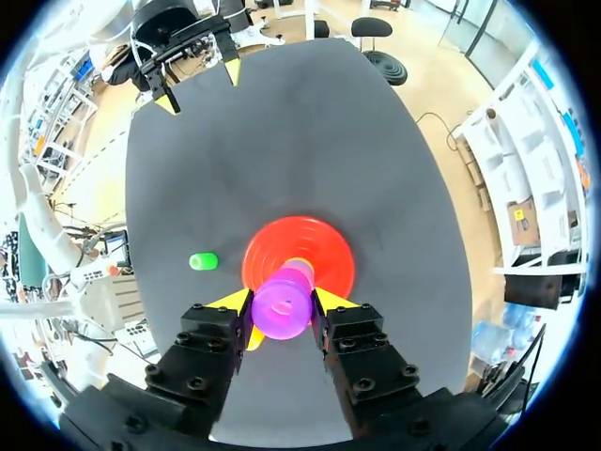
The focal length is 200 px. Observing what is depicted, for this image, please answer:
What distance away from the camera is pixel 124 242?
2.500ft

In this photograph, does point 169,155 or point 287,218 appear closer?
point 287,218

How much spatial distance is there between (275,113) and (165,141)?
26.3 cm

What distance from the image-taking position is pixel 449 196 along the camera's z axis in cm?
28.6

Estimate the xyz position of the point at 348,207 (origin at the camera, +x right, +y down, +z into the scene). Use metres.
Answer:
(0.094, -0.020, 0.307)

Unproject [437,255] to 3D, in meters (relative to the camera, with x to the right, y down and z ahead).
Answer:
(0.260, 0.062, 0.276)

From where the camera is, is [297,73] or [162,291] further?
[297,73]

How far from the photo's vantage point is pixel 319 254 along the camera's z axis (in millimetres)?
279

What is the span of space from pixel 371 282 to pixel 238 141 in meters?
0.341

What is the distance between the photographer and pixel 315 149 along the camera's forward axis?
327 millimetres

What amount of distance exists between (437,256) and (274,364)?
340mm

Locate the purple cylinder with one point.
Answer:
[282, 312]

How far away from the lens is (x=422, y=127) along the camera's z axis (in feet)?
3.469

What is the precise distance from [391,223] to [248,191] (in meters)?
0.244

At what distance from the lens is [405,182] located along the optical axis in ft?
0.987

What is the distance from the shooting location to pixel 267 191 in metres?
0.325

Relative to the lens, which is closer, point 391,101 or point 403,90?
point 391,101

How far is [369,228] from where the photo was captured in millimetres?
298
